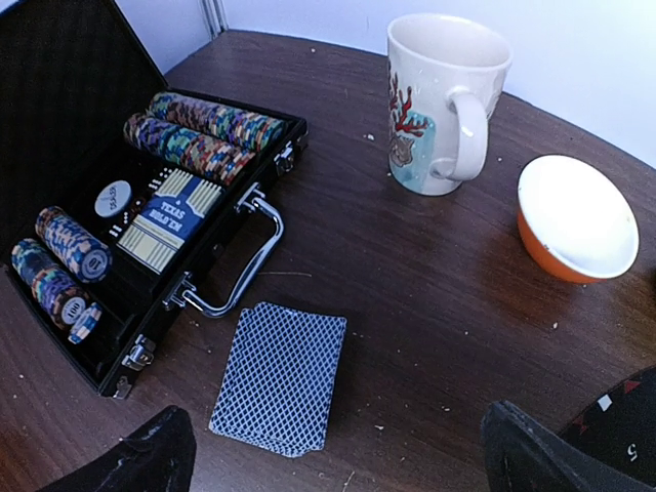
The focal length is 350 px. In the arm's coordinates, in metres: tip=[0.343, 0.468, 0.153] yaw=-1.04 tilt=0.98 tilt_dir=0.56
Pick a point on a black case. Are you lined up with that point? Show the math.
Black case: pixel (78, 72)
Where the gripper would land, going straight down: (349, 436)
Gap right in the picture ≈ -0.282 m
Gap up in the picture ≈ 0.315 m
Picture right, in the arm's axes = (cos(yaw), sin(yaw)) = (cos(-1.04), sin(-1.04)) = (0.506, -0.862)
Picture up, in the arm's axes = (-sin(yaw), cos(yaw)) = (0.862, 0.506)
Move = gap right × picture right + gap up × picture up = -0.282 × (0.506, -0.862) + 0.315 × (0.862, 0.506) = (0.129, 0.402) m
Goal = tip + move = (0.343, 0.468) + (0.129, 0.402) = (0.472, 0.870) m
Length of the move = √(0.129² + 0.402²) = 0.422 m
Lined up (within 0.02 m)? 0.422 ≥ 0.02, so no
